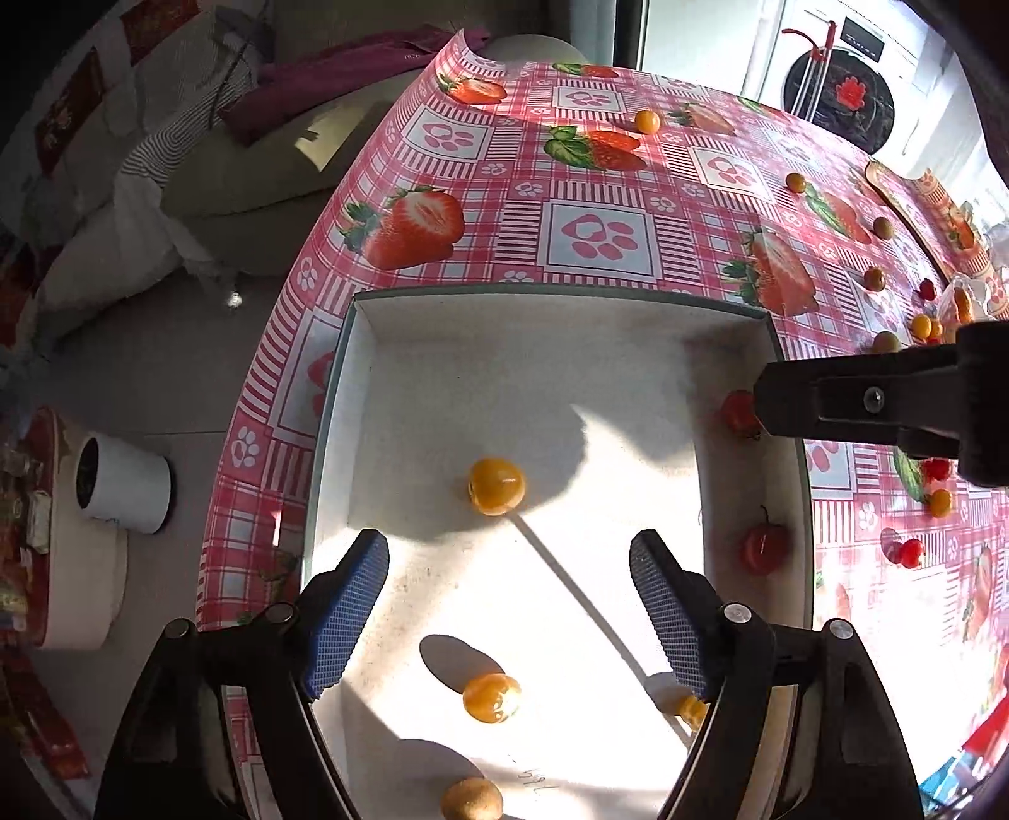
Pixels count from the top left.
Operator: the yellow fruit, width
[centimetres]
Robot: Approx. 2.3 cm.
Operator: Can you tell me which is farther away, the white tray or the yellow fruit?
Robot: The white tray.
Operator: Estimate the distance that separates the white tray at (354, 354) and the yellow fruit at (497, 486). [centimetres]
Robot: Approx. 9.4 cm.
